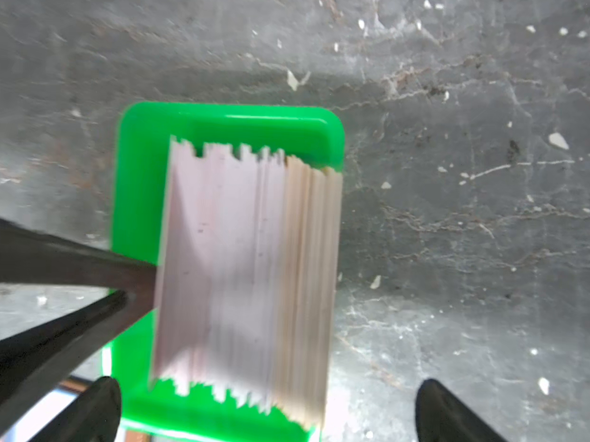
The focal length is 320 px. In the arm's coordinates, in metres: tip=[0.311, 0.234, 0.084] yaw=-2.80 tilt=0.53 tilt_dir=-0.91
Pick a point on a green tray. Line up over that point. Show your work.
Green tray: at (191, 418)
Where the gripper would land: (275, 364)
Offset right in the picture ≈ -0.039 m
Offset up in the picture ≈ -0.032 m
Picture right, in the arm's axes = (cos(yaw), sin(yaw)) = (cos(-2.80), sin(-2.80)) = (-0.942, -0.335)
Picture up, in the arm's axes = (-sin(yaw), cos(yaw)) = (0.335, -0.942)
Move = offset right × picture right + offset up × picture up = -0.039 × (-0.942, -0.335) + (-0.032) × (0.335, -0.942) = (0.026, 0.043) m
Goal = tip + move = (0.311, 0.234) + (0.026, 0.043) = (0.337, 0.277) m
Length of the move = √(0.026² + 0.043²) = 0.050 m
Lined up already (within 0.02 m)? 0.050 ≥ 0.02, so no
